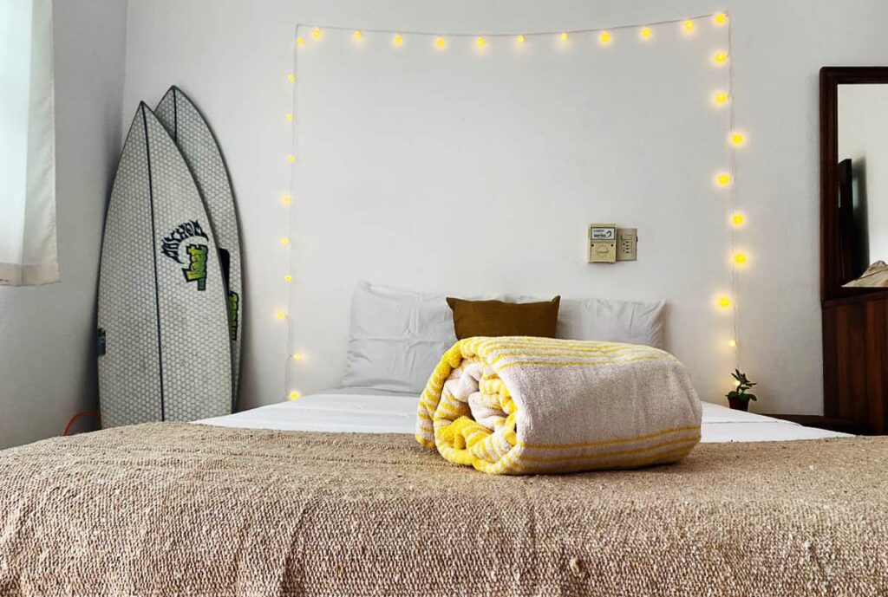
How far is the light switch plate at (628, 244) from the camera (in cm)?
239.3
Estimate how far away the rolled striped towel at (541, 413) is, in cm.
80.0
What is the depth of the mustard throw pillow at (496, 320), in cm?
210.0
